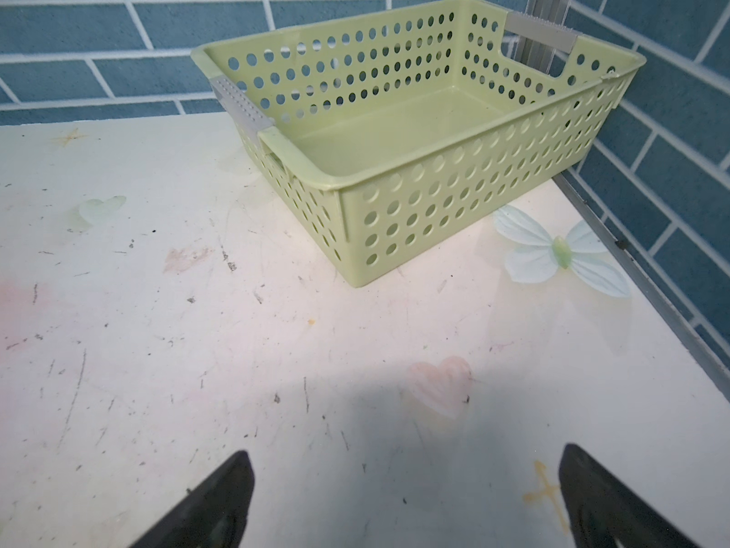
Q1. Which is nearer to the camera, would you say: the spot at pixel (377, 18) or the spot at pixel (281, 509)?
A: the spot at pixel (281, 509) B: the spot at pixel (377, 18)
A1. A

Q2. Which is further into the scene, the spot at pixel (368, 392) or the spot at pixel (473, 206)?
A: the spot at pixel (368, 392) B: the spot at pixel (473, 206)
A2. B

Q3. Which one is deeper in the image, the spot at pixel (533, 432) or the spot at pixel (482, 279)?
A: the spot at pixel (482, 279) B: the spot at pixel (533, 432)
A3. A

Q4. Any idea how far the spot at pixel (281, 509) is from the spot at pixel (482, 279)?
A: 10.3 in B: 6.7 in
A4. B

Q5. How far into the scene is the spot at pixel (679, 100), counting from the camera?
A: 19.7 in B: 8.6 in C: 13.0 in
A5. B

